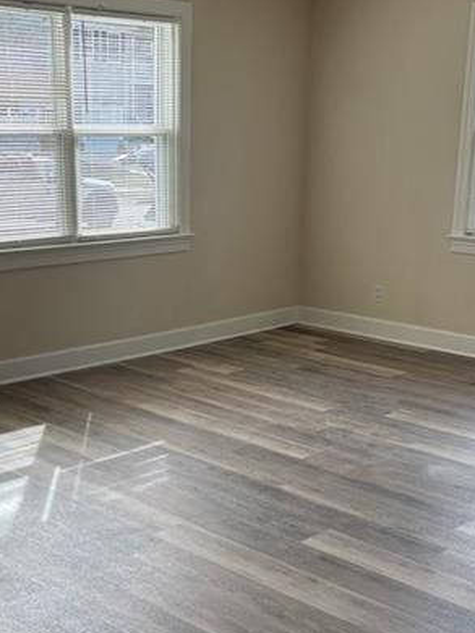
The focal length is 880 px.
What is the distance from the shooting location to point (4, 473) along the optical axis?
3.89 metres

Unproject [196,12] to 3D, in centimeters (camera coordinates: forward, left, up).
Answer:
(604, 27, 198)

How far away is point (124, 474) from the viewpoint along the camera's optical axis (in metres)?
3.90

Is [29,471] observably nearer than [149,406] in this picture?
Yes

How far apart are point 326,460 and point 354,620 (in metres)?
1.45

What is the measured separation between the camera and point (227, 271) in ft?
21.6

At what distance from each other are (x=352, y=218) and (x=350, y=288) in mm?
525

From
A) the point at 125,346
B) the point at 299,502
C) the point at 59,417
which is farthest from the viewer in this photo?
the point at 125,346

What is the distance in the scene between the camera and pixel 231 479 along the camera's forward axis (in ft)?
12.7

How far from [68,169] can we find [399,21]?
2.56 m

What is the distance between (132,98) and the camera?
19.0 ft

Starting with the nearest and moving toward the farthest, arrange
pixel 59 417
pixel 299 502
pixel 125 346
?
1. pixel 299 502
2. pixel 59 417
3. pixel 125 346

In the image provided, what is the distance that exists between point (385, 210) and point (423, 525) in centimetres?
353

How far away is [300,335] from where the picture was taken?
6.80m

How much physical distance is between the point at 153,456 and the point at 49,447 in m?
0.53

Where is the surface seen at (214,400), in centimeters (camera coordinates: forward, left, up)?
(508, 13, -49)

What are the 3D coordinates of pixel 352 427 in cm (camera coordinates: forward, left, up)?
(464, -61, -59)

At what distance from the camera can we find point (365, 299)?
679 centimetres

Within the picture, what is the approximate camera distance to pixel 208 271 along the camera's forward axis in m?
6.45

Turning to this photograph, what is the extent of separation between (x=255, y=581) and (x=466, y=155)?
4000 mm

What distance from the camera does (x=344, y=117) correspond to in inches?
266

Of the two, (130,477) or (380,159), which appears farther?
(380,159)

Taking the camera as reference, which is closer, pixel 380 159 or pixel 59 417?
pixel 59 417
